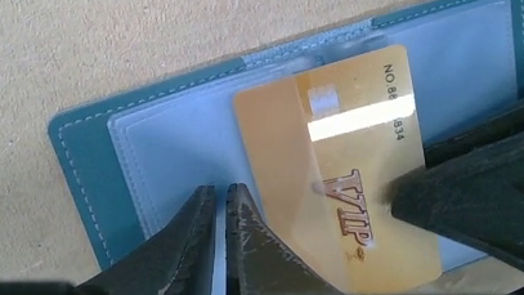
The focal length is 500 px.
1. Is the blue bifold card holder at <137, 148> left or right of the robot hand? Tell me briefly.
Left!
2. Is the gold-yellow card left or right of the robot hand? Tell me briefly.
Right!
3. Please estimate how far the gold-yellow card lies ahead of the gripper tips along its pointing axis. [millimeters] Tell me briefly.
16 mm or so.
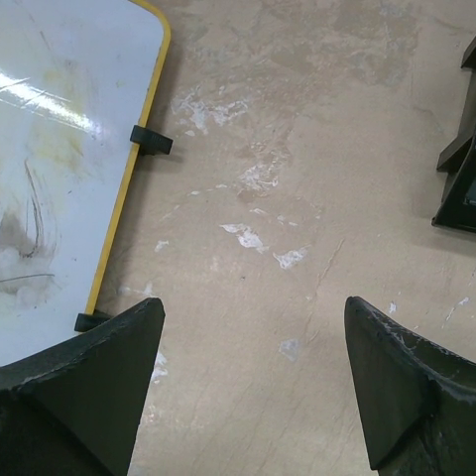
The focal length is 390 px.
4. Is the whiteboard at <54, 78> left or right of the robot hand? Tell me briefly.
Left!
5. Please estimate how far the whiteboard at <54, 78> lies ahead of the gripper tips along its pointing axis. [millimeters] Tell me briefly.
193 mm or so.
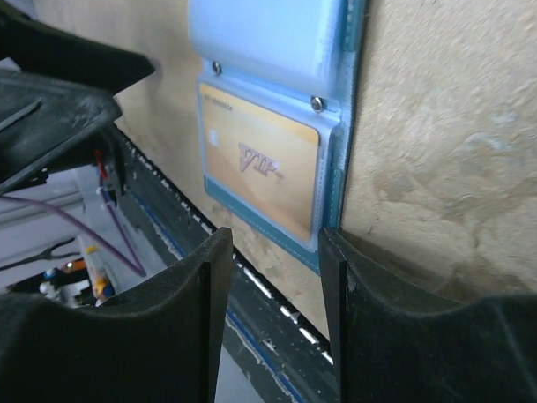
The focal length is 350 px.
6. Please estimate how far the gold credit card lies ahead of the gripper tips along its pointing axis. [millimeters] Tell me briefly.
34 mm or so.
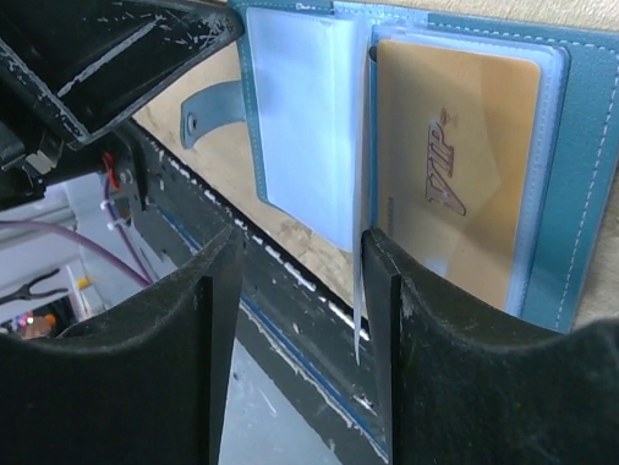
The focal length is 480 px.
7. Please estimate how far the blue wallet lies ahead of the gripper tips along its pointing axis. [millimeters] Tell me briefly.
69 mm or so.
